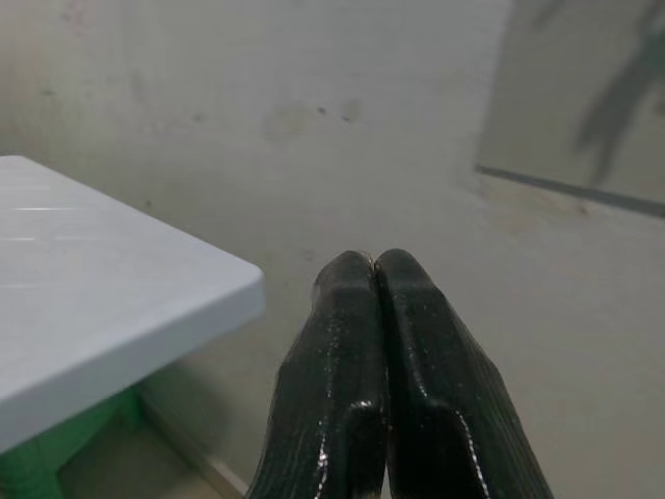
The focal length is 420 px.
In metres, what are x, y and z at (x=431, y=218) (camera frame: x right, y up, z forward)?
(0.093, 0.024, 0.394)

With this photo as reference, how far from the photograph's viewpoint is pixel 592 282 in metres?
0.316

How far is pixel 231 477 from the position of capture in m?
0.816

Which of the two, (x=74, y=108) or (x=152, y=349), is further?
(x=74, y=108)

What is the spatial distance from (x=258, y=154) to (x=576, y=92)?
0.364m

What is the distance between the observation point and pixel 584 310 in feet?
1.065

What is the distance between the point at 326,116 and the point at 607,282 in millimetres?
302

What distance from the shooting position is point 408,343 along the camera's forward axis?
0.213ft

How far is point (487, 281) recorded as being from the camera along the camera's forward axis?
1.219 ft

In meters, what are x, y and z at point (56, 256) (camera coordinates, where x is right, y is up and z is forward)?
(-0.281, -0.012, 0.424)

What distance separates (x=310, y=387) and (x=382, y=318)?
0.021 metres

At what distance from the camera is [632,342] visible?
0.309 metres

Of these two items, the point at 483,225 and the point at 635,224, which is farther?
the point at 483,225

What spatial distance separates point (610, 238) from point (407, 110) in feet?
0.640

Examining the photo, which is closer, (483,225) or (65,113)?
(483,225)

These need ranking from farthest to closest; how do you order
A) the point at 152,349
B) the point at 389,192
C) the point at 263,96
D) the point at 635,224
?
the point at 263,96 > the point at 389,192 > the point at 152,349 > the point at 635,224

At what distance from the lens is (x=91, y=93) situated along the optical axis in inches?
33.09

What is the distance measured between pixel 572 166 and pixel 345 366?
0.308 metres

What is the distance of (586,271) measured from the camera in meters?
0.317

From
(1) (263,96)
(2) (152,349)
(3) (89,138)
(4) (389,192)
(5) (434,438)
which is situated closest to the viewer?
(5) (434,438)

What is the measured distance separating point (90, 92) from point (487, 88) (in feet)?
2.674

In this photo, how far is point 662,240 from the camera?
28.1cm

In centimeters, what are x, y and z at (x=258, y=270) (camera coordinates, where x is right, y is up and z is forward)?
(-7.4, -2.6, 41.7)
